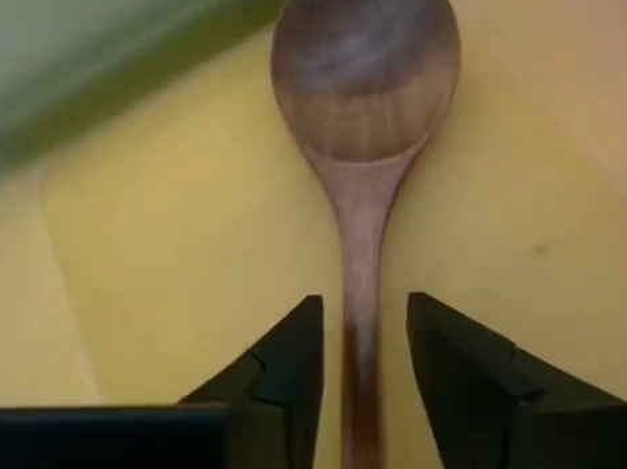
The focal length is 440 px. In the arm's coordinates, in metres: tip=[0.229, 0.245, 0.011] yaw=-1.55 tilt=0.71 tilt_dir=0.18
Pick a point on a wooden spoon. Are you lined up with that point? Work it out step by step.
Wooden spoon: pixel (366, 47)
Going straight down, the gripper lands at: (363, 314)
Error right in the picture ≈ 0.004 m
Error up in the picture ≈ 0.071 m
Picture right, in the arm's axes = (cos(yaw), sin(yaw)) = (cos(-1.55), sin(-1.55)) = (0.021, -1.000)
Picture up, in the arm's axes = (-sin(yaw), cos(yaw)) = (1.000, 0.021)
Move = error right * picture right + error up * picture up = 0.004 * (0.021, -1.000) + 0.071 * (1.000, 0.021) = (0.071, -0.003) m
New position = tip + move = (0.229, 0.245) + (0.071, -0.003) = (0.300, 0.242) m
Length of the move = sqrt(0.071^2 + (-0.003)^2) = 0.071 m
Lined up (within 0.02 m)? 0.071 >= 0.02, so no
